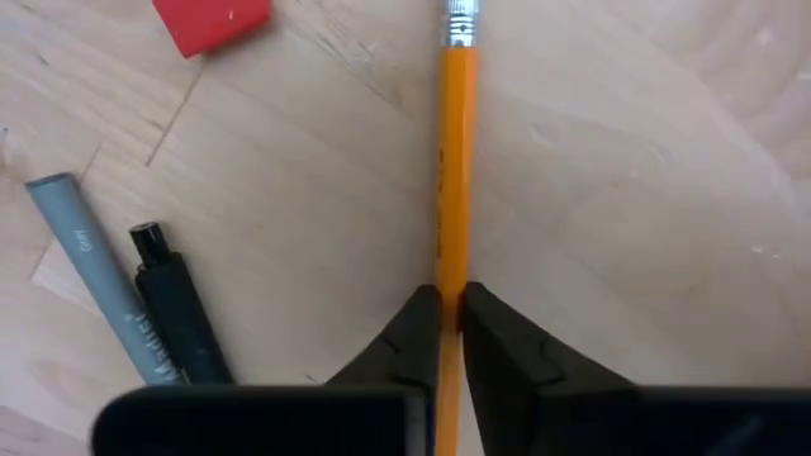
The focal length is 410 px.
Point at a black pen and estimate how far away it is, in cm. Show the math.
Pixel: (165, 284)
Edge pixels: (153, 317), (198, 299)
Size in pixels = sqrt((198 - 153)^2 + (317 - 299)^2) = 48 px
Actual size: about 1.1 cm
Depth = focal length * actual size / size in pixels = 410 * 1.1 / 48 = 9.4 cm
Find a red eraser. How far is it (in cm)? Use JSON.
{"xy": [204, 23], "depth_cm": 7.5}
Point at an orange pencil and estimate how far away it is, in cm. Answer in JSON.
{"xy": [458, 84], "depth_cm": 8.0}
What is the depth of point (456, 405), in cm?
10.5
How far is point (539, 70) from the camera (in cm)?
7.5
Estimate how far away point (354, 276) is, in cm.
9.3
